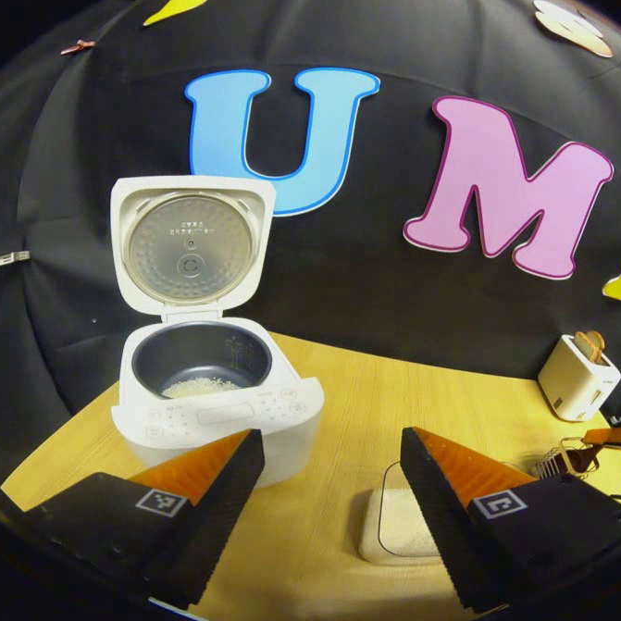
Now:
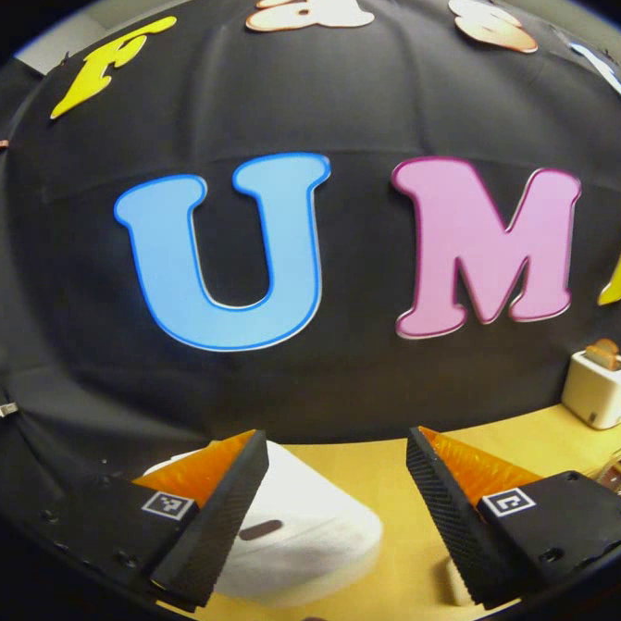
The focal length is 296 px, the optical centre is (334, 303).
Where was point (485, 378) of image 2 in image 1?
[470, 316]
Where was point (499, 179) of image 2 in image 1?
[533, 134]
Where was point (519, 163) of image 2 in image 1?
[558, 130]
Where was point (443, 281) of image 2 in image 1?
[456, 202]
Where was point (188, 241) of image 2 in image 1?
[242, 118]
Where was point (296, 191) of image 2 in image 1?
[346, 96]
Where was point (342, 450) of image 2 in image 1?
[320, 349]
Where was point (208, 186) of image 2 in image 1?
[272, 81]
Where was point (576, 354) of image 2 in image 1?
[565, 336]
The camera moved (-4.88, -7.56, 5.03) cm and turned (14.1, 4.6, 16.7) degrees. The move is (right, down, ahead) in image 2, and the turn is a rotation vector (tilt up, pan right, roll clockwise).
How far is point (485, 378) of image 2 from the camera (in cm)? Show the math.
In image 1: (470, 316)
Lens distortion: too large to triangulate
Depth ~ 50.8 cm
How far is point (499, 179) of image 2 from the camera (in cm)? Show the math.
In image 1: (533, 134)
Lens distortion: too large to triangulate
Depth ~ 35.5 cm
